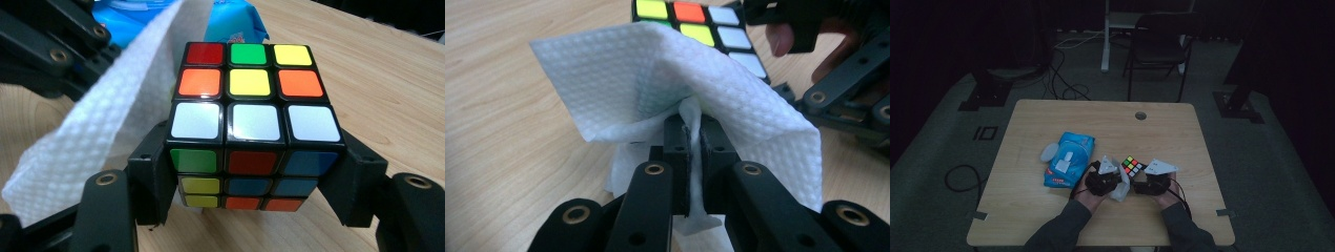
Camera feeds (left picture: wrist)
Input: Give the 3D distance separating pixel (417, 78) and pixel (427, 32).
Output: Around 183.8 cm.
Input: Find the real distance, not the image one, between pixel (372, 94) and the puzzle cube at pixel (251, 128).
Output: Around 23.3 cm.
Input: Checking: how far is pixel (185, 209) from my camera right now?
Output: Around 15.4 cm.
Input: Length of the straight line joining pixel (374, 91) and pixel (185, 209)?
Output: Around 23.7 cm.
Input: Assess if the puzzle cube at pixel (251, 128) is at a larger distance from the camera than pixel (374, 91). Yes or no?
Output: No.
